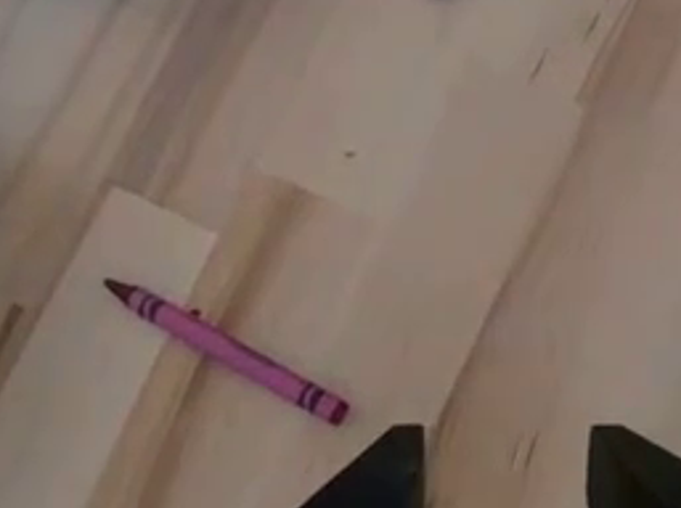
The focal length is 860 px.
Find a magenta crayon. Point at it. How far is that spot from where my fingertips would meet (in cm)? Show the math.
Where the fingertips would meet: at (520, 470), depth ≈ 11.0 cm
Magenta crayon: at (242, 361), depth ≈ 27.9 cm
Ahead = object depth − fingertip depth = 27.9 − 11.0 = 16.9 cm
Right of the fingertips ≈ -7.4 cm
Down from the fingertips ≈ -0.6 cm
Distance = √(ahead² + right² + down²) = √(16.9² + (-7.4)² + (-0.6)²) = 18.5 cm
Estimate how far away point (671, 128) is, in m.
0.29
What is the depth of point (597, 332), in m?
0.28
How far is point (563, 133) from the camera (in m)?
0.29
